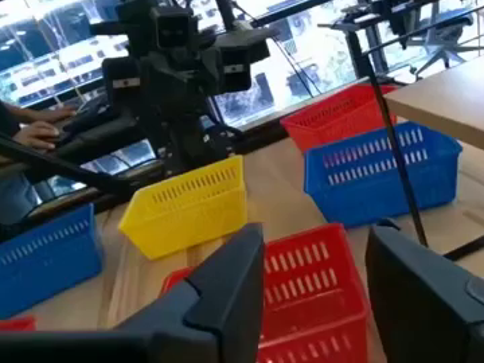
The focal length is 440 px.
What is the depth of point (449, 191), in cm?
43.1
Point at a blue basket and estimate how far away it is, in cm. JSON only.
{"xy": [46, 260], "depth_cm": 50.3}
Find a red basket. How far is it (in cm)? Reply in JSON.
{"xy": [312, 354], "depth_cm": 27.0}
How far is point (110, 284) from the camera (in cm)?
49.9
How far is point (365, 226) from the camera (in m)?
0.44
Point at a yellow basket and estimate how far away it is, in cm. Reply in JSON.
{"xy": [186, 210], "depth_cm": 49.9}
